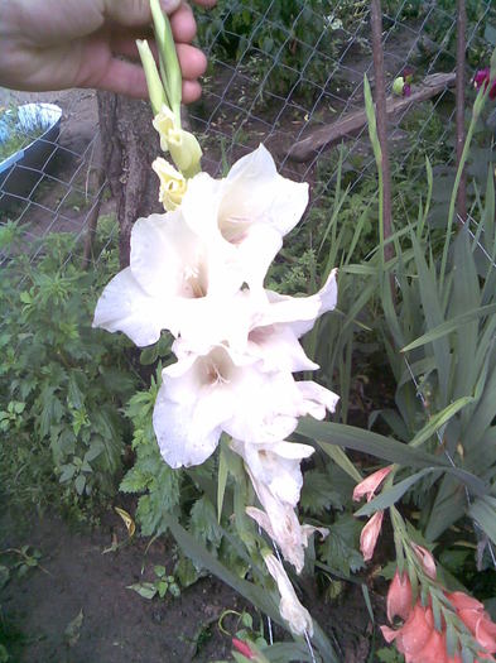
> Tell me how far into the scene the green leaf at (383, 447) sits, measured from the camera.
Roughly 121.9 cm from the viewpoint.
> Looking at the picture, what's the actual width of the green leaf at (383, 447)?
About 2.5 cm across.
